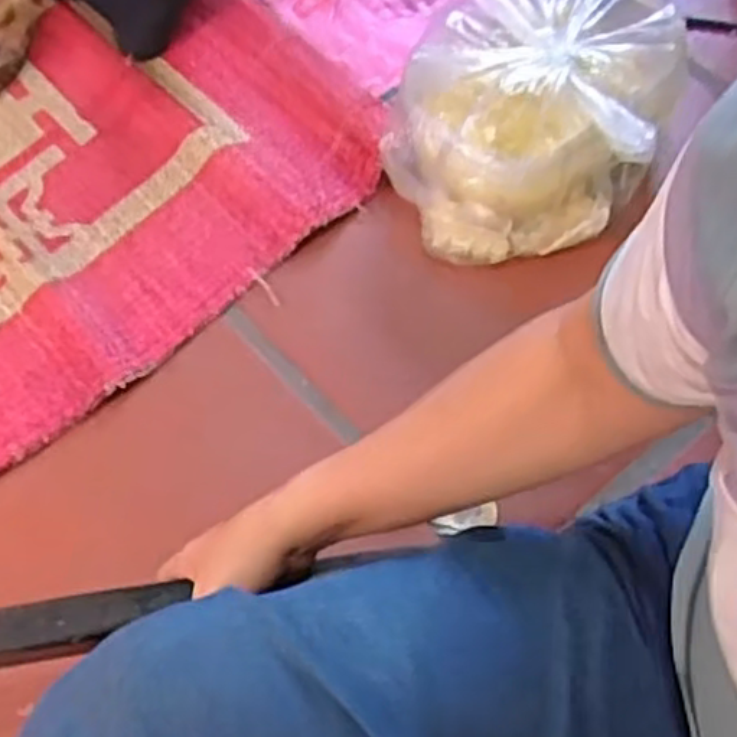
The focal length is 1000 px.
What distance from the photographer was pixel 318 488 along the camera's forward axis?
55.9cm

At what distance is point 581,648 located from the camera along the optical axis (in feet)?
1.625

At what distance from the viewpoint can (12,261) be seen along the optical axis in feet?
2.992

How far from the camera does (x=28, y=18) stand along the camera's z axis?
1.055m

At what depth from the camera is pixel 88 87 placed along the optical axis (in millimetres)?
1012

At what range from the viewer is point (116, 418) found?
2.689 feet

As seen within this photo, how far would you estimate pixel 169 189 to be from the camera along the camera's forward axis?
95.1 centimetres

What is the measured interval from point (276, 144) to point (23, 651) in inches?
21.21

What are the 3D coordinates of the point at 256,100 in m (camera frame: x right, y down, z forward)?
(-0.112, -0.267, 0.991)

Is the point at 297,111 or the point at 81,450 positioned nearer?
the point at 81,450

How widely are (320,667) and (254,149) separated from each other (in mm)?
610

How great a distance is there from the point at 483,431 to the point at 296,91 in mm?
562

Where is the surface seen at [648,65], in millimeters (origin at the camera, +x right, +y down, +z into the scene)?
(232, -252, 827)

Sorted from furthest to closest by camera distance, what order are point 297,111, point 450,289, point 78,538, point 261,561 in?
point 297,111 > point 450,289 > point 78,538 > point 261,561

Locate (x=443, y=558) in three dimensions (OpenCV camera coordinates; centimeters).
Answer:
(3.9, 9.8, 51.7)

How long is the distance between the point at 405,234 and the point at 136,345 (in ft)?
0.846

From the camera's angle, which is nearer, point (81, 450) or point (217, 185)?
point (81, 450)

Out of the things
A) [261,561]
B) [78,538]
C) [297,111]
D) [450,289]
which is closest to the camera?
[261,561]

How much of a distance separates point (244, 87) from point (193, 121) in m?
0.063

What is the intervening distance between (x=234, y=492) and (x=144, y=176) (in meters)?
0.353

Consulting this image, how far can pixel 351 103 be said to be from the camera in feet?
3.130

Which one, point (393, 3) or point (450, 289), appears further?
point (393, 3)

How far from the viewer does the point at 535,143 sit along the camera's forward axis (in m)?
0.809
